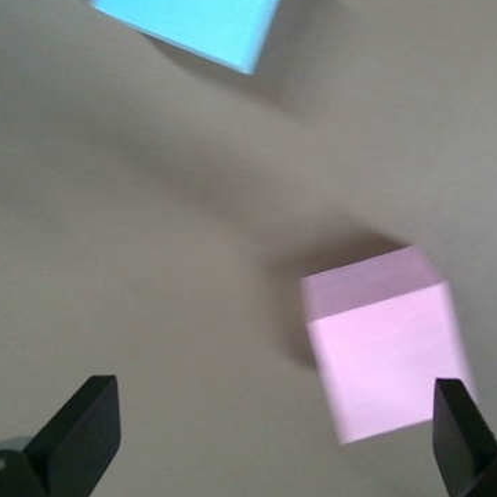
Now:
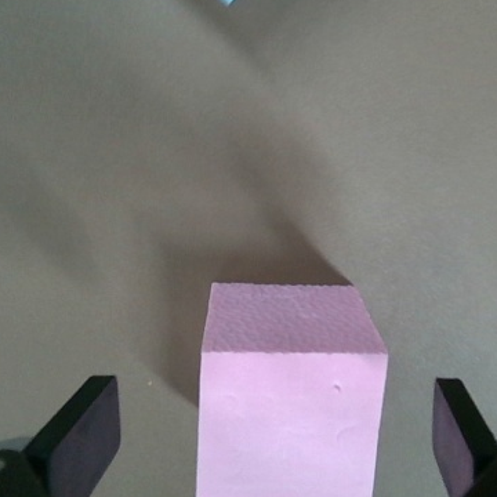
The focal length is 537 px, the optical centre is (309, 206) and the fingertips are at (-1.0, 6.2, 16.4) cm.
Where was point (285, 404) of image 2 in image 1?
[379, 342]
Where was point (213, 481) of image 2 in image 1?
[346, 412]
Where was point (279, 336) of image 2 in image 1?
[361, 296]
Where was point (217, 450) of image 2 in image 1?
[342, 389]
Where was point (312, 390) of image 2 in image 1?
[396, 326]
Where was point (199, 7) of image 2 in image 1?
[229, 84]
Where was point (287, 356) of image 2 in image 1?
[370, 308]
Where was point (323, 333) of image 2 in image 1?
[393, 285]
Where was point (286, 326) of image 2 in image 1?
[365, 289]
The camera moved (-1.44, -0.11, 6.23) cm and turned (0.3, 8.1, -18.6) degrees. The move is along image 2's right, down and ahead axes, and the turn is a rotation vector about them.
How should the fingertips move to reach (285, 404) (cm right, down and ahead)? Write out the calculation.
Match in image 1: (379, 342)
Lens distortion: small
Corrected for the turn = (379, 342) rotated by (-0.3, -8.1, 18.6) degrees = (257, 348)
Parallax in y = 348 − 404 = -56 px
Pixels from centre = 348 − 206 = 142 px
Depth = (focal length × move down − pixels from centre × move ahead) ÷ parallax = (537 × (-0.11) − 142 × 6.23) ÷ (-56) = (-59.07 − 884.66) ÷ (-56) = -943.73 ÷ (-56) = 16.9 cm
Right of the camera = (x − centre x) × depth ÷ focal length = (285 − 309) × 16.9 ÷ 537 = -0.8 cm
Down from the camera = (y − centre y) × depth ÷ focal length = (404 − 206) × 16.9 ÷ 537 = 6.2 cm
From the fingertips = (right, down, depth) − fingertips = (-0.8, 6.2, 16.9) − (-1.0, 6.2, 16.4) = (0.2, 0.0, 0.5) cm
Is that point where the fingertips would close? yes
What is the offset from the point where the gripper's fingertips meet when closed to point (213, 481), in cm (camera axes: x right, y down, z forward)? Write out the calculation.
Match in image 1: (346, 412)
Lens distortion: small
Corrected for the turn = (346, 412) rotated by (-0.3, -8.1, 18.6) degrees = (202, 406)
Parallax in y = 406 − 481 = -75 px
Pixels from centre = 406 − 206 = 200 px
Depth = (focal length × move down − pixels from centre × move ahead) ÷ parallax = (537 × (-0.11) − 200 × 6.23) ÷ (-75) = (-59.07 − 1246) ÷ (-75) = -1305.07 ÷ (-75) = 17.4 cm
Right of the camera = (x − centre x) × depth ÷ focal length = (213 − 309) × 17.4 ÷ 537 = -3.1 cm
Down from the camera = (y − centre y) × depth ÷ focal length = (481 − 206) × 17.4 ÷ 537 = 8.9 cm
From the fingertips = (right, down, depth) − fingertips = (-3.1, 8.9, 17.4) − (-1.0, 6.2, 16.4) = (-2.1, 2.7, 1.0) cm
Is that point where the fingertips would close? no
